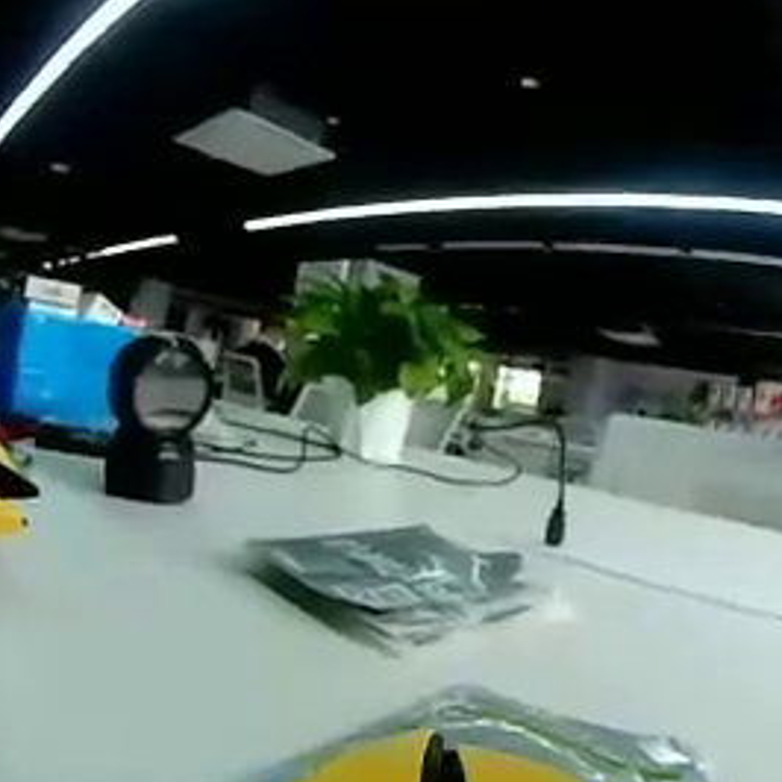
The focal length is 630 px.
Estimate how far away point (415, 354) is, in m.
0.982
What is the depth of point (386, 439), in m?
1.058
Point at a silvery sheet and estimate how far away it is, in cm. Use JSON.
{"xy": [648, 774], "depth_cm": 19.2}
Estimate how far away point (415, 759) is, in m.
0.093
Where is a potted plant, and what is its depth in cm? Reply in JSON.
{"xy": [380, 333], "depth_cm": 97.7}
